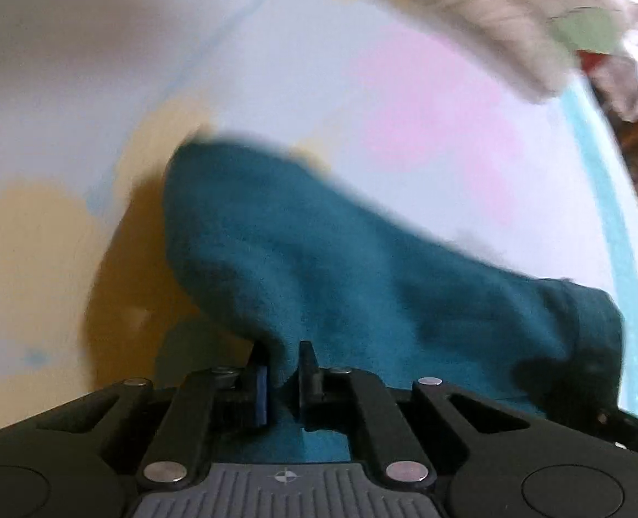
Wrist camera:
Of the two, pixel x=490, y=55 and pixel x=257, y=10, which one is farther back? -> pixel x=490, y=55
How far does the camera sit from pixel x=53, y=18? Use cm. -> about 21.5 centimetres
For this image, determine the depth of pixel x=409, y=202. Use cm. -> about 28.2 centimetres
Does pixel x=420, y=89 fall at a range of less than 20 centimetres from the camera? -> no
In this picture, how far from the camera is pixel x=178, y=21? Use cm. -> about 26.8 centimetres
